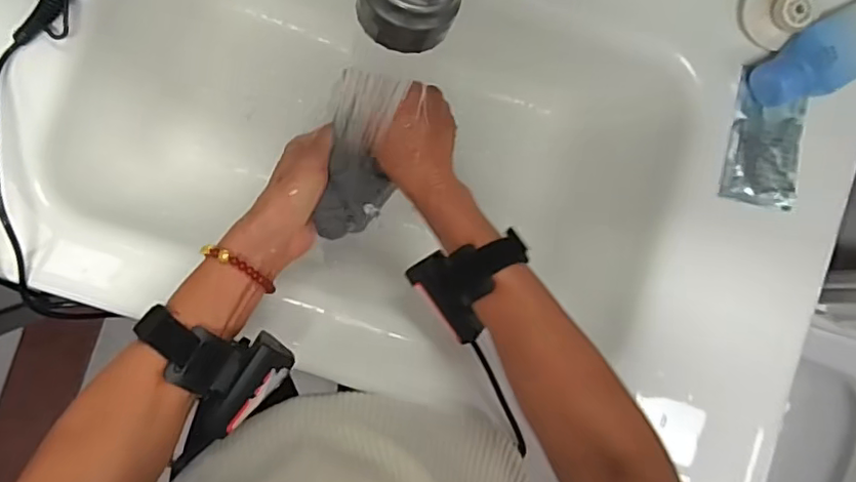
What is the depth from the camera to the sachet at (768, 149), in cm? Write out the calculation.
Opposite edges: (747, 69), (722, 197)
Actual size across the view ~ 10.9 cm
Size in the image = sqrt((747 - 722)**2 + (197 - 69)**2) = 130 px
Focal length ~ 590 px
Distance = focal length * actual size / size in the image = 590 * 10.9 / 130 = 49.5 cm
